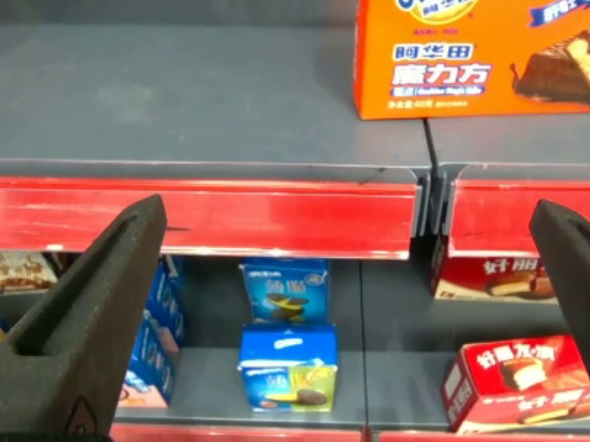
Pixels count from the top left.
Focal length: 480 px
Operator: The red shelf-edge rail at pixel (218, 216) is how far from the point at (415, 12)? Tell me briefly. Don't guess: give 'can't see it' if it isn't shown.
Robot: Just about 135 mm.
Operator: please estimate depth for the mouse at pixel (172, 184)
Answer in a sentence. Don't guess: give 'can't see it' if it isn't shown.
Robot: can't see it
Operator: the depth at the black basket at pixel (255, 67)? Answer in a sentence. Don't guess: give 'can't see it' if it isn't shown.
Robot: can't see it
